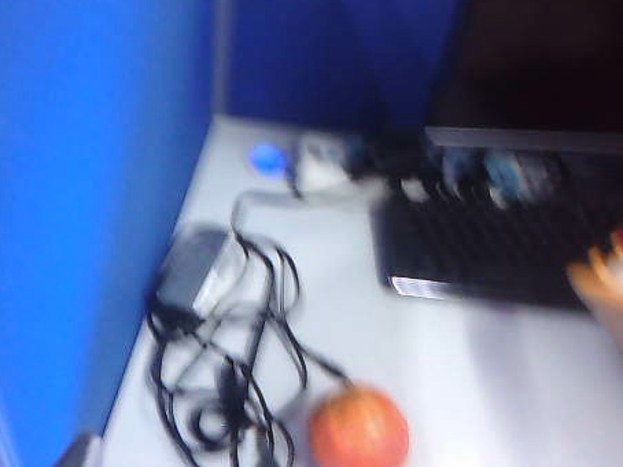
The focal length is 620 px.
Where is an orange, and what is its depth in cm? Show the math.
Pixel: (360, 437)
Endpoints: (313, 466), (400, 408)
Apparent size = sqrt((400 - 313)**2 + (466 - 408)**2) = 105 px
Real size ~ 7.7 cm
Distance = focal length * real size / apparent size = 620 * 7.7 / 105 = 45.5 cm
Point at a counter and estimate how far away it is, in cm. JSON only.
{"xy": [494, 383], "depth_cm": 55.8}
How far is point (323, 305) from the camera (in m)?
0.622
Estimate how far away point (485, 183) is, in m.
0.717
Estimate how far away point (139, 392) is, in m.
0.535
